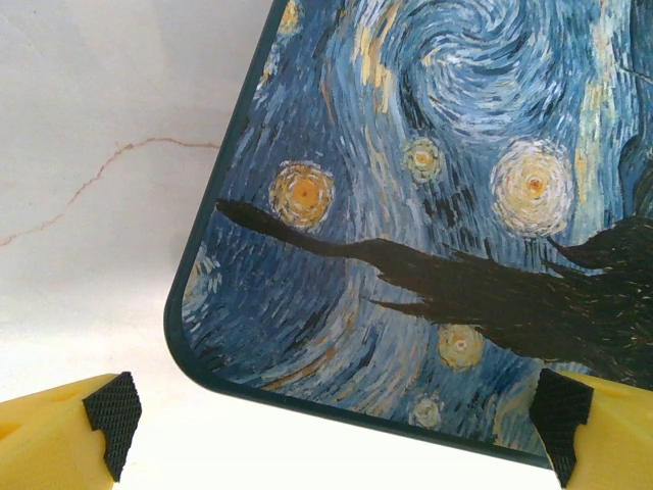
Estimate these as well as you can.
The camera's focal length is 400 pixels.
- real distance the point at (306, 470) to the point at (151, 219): 11.0 cm
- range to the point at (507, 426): 9.7 cm
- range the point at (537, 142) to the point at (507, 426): 7.0 cm
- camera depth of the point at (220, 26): 14.8 cm
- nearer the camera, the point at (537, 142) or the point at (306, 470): The point at (537, 142)
